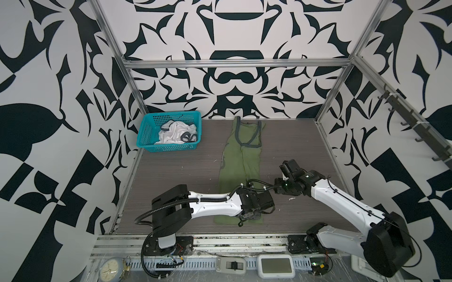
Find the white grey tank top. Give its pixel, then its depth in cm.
(171, 132), 103.3 cm
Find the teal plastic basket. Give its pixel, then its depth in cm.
(149, 126), 112.7 cm
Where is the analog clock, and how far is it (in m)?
(114, 266), 0.674 m
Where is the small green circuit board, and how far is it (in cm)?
(319, 265), 71.5 cm
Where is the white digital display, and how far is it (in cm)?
(269, 266), 66.9 cm
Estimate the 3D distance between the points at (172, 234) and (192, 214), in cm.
10.0
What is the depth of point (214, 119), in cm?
126.9
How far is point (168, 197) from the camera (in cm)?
47.7
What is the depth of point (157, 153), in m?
1.041
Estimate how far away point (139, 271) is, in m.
0.701
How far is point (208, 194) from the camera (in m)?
0.505
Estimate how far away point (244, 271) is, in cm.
66.0
